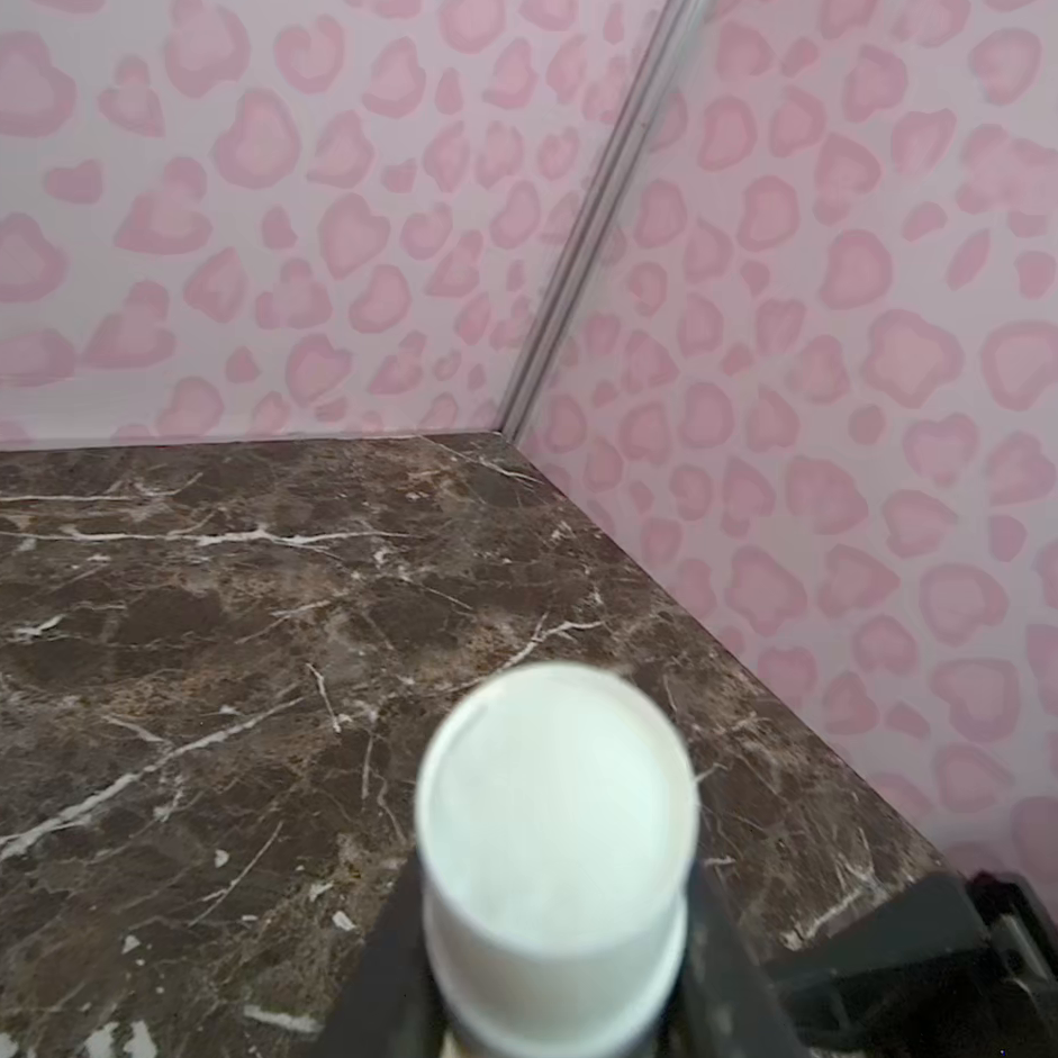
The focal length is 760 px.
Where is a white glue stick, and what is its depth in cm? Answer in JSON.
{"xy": [559, 787], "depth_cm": 6.2}
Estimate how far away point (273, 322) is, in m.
0.69
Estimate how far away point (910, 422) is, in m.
0.70
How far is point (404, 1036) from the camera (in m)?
0.07
